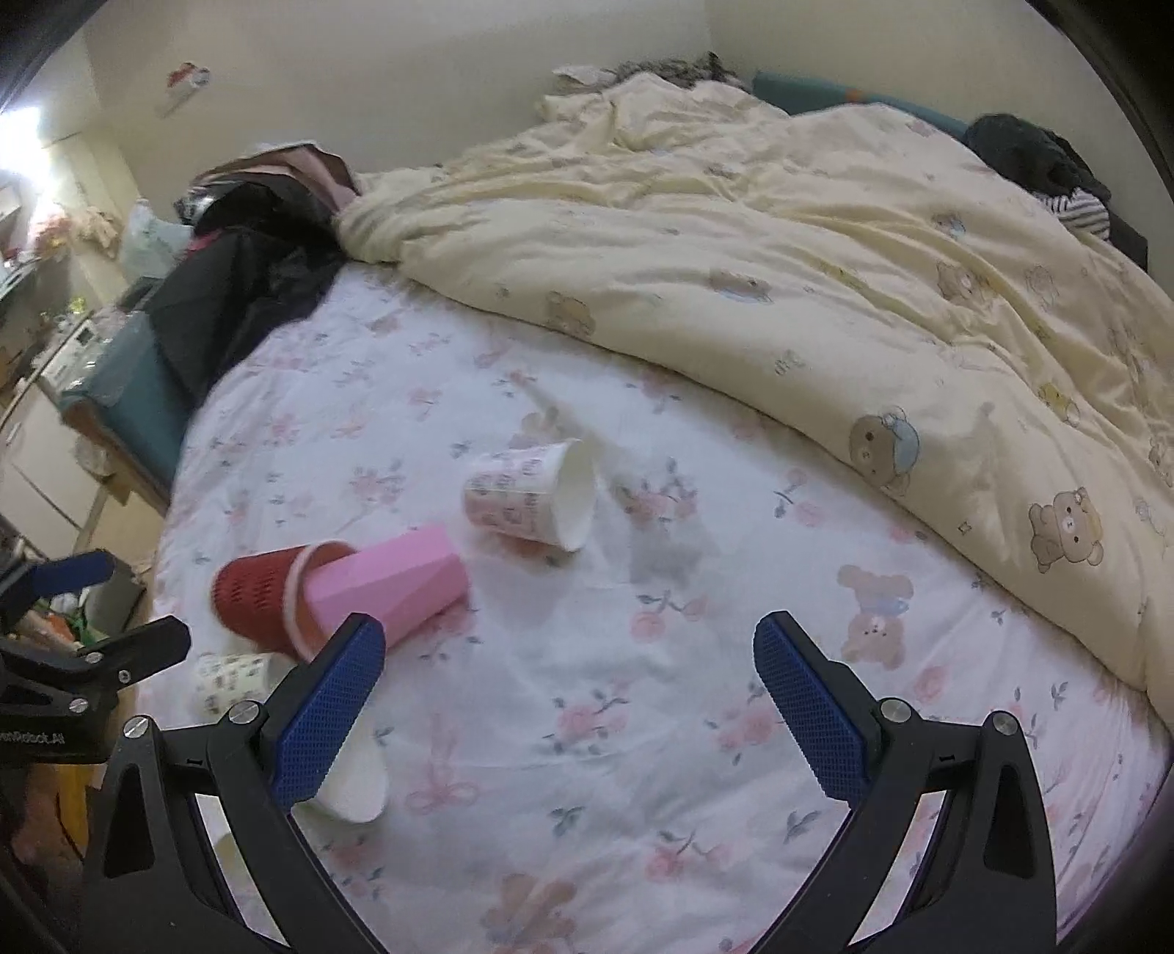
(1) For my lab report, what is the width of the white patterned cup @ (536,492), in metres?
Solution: 0.059
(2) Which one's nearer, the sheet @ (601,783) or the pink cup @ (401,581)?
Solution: sheet
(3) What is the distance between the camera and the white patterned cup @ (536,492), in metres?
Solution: 0.266
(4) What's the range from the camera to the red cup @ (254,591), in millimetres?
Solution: 235
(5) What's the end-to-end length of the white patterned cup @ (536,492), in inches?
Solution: 3.4
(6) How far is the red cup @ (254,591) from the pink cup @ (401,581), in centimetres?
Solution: 10.5
